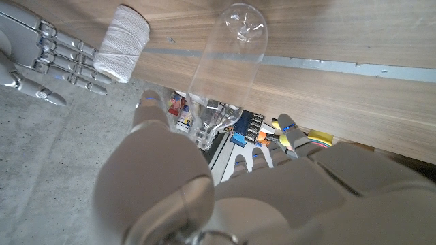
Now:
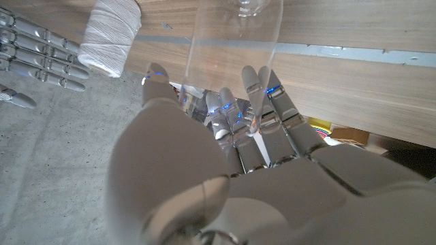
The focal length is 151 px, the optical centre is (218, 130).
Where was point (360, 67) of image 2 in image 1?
[340, 78]
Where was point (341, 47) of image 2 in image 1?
[319, 60]
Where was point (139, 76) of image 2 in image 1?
[150, 85]
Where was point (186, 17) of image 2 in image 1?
[186, 33]
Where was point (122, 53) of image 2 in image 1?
[130, 62]
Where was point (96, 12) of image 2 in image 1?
[111, 28]
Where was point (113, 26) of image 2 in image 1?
[124, 40]
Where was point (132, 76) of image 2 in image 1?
[144, 85]
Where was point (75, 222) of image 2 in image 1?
[80, 221]
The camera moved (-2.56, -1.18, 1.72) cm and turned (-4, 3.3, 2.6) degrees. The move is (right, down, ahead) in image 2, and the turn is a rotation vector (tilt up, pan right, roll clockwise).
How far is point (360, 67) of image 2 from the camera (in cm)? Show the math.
Same point in image 1: (340, 78)
Lens distortion: small, but non-square pixels can throw off triangulation
Depth by eye ~ 17.3 cm
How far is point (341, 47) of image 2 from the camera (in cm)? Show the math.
Same point in image 1: (319, 60)
Lens distortion: small, but non-square pixels can throw off triangulation
Depth by eye ~ 15.8 cm
